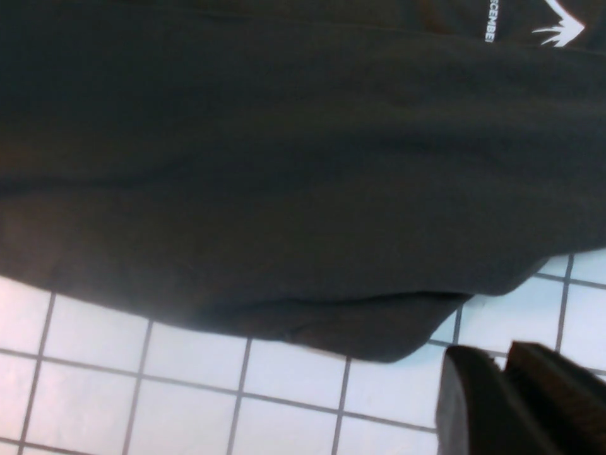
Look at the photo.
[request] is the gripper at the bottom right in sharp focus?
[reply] No, it's blurry
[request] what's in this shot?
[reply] A dark piece of fabric with a bit of white print lies across a white gridded surface, with part of a dark gripper at the bottom right.
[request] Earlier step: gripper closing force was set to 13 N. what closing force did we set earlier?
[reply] 13 N
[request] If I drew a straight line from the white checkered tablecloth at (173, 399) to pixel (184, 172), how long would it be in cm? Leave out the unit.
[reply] 10.9
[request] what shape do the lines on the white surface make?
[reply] They cross to form a grid of roughly square cells.
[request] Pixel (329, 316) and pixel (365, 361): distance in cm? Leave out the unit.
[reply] 2.7
